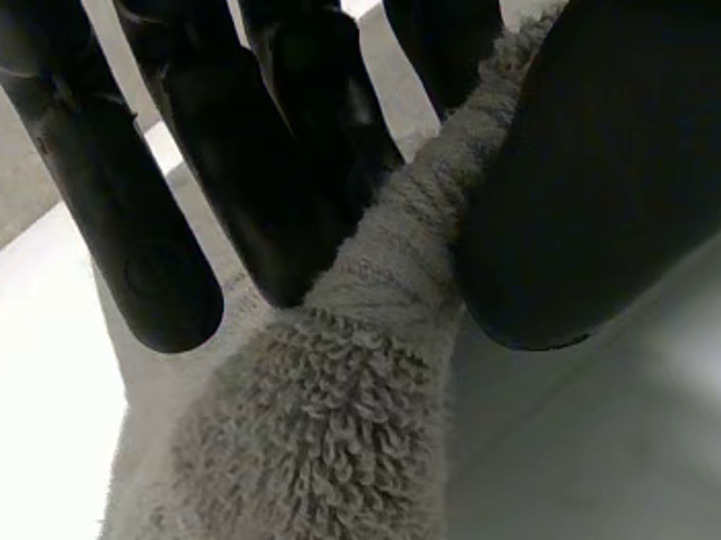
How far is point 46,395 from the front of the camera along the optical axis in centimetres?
34.3

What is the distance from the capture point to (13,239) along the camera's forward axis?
637 millimetres

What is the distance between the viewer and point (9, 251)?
614 millimetres

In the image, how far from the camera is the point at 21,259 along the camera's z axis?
1.855 ft

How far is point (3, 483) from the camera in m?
0.302

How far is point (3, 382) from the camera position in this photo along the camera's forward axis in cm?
38.9

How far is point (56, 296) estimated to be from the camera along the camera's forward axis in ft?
1.461
